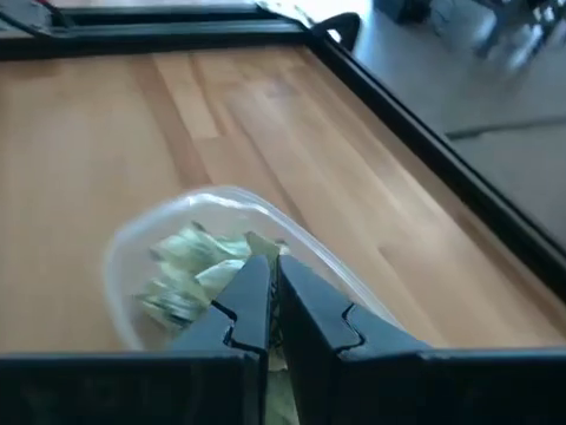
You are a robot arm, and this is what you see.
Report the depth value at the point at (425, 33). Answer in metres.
roughly 2.945 m
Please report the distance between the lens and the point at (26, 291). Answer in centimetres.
roughly 19.0 cm
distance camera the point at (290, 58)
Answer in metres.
roughly 0.436 m
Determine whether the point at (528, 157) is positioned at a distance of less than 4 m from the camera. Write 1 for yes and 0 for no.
1
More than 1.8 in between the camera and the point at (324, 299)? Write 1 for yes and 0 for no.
1
